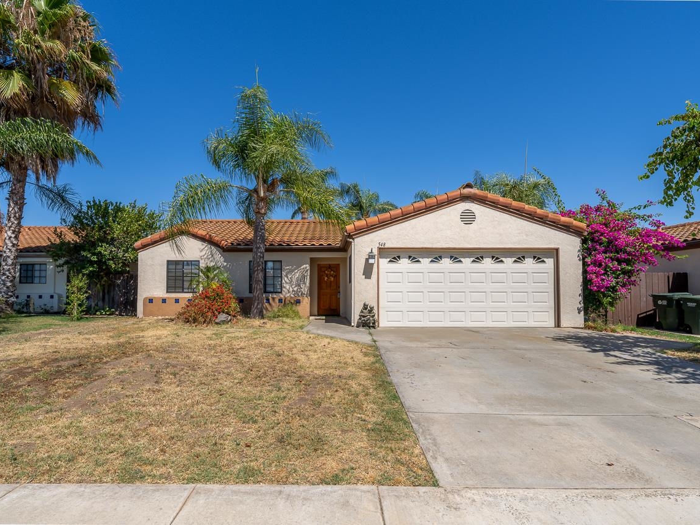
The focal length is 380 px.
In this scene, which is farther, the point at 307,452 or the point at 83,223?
the point at 83,223

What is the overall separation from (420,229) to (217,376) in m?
7.99

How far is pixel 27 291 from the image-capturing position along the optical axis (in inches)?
690

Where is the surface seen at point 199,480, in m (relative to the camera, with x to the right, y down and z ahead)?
(-1.22, 1.77, 3.09)

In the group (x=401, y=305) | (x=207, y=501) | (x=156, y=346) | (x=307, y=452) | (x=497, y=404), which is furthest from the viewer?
(x=401, y=305)

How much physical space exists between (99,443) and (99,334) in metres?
7.56

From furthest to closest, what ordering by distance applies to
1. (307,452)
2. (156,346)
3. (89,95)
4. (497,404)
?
(89,95) > (156,346) > (497,404) > (307,452)

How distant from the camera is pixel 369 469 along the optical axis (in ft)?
10.9

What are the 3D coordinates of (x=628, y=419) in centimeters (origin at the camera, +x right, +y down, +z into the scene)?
(324, 183, 455)

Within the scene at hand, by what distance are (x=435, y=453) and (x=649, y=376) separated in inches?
197

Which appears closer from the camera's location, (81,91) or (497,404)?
(497,404)

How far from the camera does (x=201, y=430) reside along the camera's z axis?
4.06 m

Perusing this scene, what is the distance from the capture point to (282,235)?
16.7 m

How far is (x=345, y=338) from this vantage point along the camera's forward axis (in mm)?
9844

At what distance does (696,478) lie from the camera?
327cm

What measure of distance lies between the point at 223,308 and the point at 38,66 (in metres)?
10.5

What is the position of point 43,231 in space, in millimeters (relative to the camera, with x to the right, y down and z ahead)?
(-16689, -1711, 20522)

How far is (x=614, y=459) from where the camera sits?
358cm

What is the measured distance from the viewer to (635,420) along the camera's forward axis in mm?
4520

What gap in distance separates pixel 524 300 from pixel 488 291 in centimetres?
115

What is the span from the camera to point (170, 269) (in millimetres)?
15413

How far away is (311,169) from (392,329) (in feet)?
19.2

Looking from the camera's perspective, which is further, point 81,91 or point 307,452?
point 81,91
